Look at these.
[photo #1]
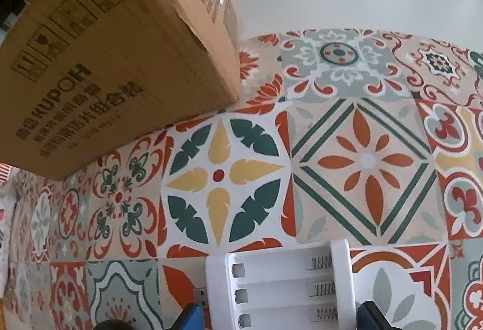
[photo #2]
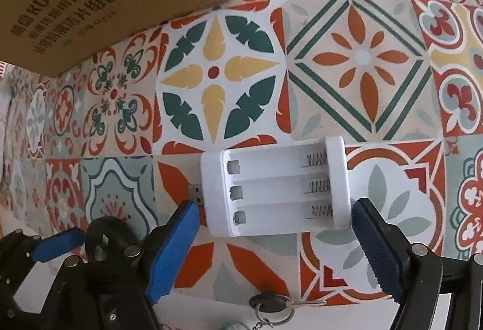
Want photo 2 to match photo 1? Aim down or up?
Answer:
up
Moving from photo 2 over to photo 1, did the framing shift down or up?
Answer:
up
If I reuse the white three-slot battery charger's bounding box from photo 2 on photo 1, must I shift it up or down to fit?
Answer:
down
